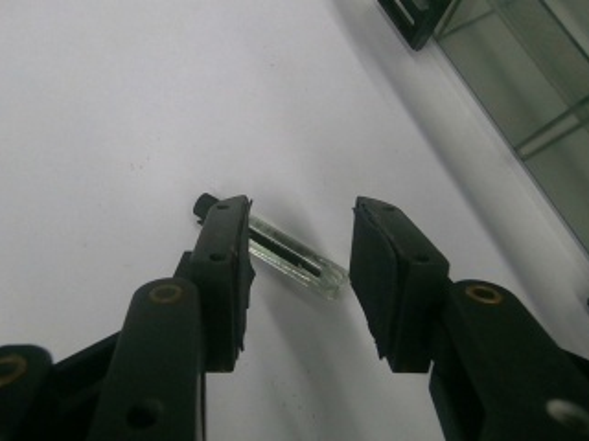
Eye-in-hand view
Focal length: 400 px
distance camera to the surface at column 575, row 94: 4 inches
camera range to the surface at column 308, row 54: 5 inches
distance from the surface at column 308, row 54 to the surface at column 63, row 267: 4 inches
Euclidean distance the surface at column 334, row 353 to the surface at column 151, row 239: 3 inches
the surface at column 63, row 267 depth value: 5 inches
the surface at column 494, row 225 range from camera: 5 inches
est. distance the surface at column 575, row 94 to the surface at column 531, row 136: 1 inch
